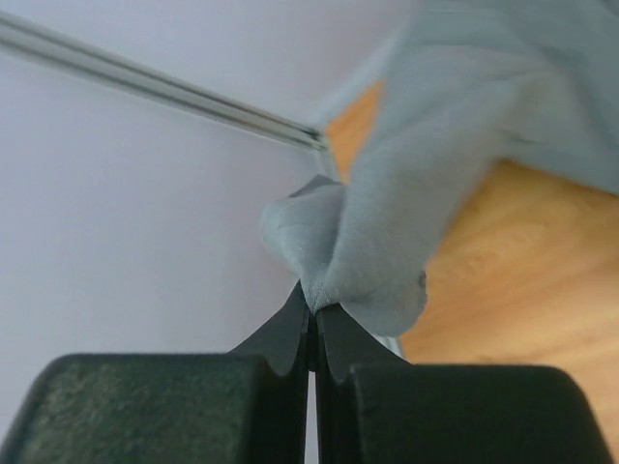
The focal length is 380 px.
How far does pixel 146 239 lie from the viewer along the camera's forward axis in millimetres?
432

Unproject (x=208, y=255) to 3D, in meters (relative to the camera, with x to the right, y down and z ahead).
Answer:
(-0.136, 0.026, 0.476)

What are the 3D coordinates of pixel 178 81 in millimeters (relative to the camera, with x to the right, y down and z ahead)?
(-201, -224, 548)

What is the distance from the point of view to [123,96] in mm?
501

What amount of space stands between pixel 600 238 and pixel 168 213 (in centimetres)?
48.6

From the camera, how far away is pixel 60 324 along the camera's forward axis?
1.112ft

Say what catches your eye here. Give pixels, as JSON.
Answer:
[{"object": "grey garment", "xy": [387, 233]}]

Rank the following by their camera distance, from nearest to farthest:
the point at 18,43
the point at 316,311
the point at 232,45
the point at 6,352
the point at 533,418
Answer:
the point at 533,418, the point at 316,311, the point at 6,352, the point at 18,43, the point at 232,45

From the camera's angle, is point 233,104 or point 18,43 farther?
point 233,104

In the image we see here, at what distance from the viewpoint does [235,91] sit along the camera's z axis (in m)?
0.596

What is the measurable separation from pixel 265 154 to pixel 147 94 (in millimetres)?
200

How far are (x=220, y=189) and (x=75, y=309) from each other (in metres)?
0.247

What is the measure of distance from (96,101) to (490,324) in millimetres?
563

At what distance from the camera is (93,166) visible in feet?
1.405

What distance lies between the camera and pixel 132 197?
17.44 inches

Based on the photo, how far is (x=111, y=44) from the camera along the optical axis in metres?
0.472

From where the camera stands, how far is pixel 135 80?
507 mm

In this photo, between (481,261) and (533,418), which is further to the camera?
(481,261)
